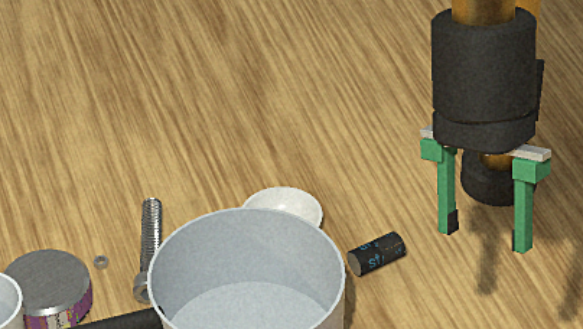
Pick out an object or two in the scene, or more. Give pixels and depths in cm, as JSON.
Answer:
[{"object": "can", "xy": [51, 289], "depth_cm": 138.0}, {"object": "bolt", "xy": [147, 246], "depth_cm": 143.6}]

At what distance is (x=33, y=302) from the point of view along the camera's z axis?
1.37m

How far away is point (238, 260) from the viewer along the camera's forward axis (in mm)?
1407

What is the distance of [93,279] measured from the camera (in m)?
1.44

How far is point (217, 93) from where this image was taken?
1.64 m

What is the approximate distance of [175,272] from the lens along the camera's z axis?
53.90 inches

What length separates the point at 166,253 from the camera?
134.4cm

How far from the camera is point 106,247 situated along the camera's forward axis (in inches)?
57.84
